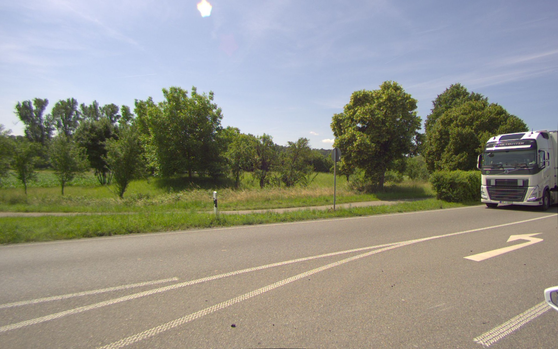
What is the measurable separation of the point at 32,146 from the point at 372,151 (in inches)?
976

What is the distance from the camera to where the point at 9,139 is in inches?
740

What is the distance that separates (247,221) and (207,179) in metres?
19.6

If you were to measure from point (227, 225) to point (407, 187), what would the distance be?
798 inches

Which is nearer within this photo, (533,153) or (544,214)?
(544,214)

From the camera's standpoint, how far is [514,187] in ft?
47.9

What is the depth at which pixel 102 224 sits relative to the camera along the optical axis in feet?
24.3

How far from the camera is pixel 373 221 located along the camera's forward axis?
375 inches

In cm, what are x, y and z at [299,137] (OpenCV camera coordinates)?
(176, -370, 2817)

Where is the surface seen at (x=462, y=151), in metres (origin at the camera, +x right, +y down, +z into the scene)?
(19.81, -2.67, 31.26)

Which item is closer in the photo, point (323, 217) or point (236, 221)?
point (236, 221)

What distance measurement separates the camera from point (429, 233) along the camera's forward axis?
737cm

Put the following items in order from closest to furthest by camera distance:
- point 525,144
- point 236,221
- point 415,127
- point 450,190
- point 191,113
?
point 236,221, point 525,144, point 450,190, point 415,127, point 191,113

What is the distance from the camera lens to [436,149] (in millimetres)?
38632

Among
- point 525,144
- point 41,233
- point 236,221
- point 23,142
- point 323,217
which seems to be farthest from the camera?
point 23,142

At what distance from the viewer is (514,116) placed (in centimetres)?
3122

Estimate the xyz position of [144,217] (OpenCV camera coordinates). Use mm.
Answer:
(-3936, 1128, 8255)

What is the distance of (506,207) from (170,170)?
24743mm

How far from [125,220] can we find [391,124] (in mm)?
19116

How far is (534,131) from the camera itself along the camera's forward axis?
1468cm

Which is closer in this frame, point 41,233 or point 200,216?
point 41,233

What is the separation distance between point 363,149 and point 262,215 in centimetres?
1354

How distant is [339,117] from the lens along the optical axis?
920 inches
